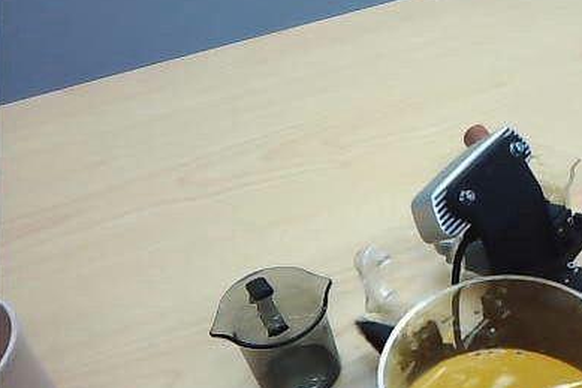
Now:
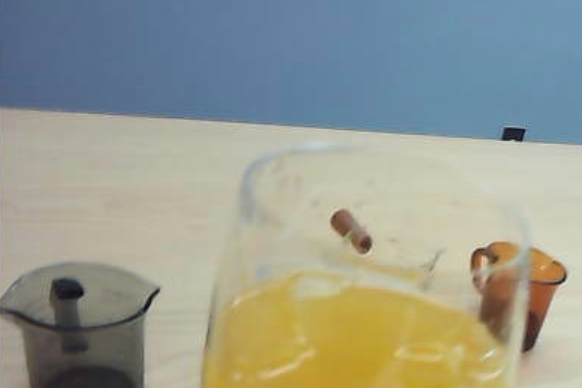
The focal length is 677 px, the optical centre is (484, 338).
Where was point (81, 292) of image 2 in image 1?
[271, 291]
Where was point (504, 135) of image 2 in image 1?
out of view
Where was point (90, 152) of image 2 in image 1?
[236, 96]
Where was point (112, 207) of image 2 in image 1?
[270, 160]
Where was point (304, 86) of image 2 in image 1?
out of view
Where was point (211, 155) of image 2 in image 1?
[340, 65]
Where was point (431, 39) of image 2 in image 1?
out of view
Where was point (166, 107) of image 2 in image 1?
out of view
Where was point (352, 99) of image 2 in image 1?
out of view
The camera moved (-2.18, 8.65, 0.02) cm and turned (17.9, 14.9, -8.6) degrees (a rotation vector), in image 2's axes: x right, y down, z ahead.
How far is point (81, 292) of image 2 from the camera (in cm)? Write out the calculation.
Match in image 1: (271, 291)
Lens distortion: small
Without the rotation = (271, 291) rotated by (-17.9, -14.9, 8.6) degrees = (41, 463)
Parallax in y = 463 - 292 = 171 px
Pixels from centre = 463 - 338 = 125 px
Depth = (focal length * move down - pixels from centre * move ahead) / parallax = (677 * 8.65 - 125 * 0.02) / 171 = (5856.05 - 2.5) / 171 = 5853.55 / 171 = 34.2 cm
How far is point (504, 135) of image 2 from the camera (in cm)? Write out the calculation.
Match in image 1: out of view, so can't triangulate
Depth by eye: about 229.9 cm
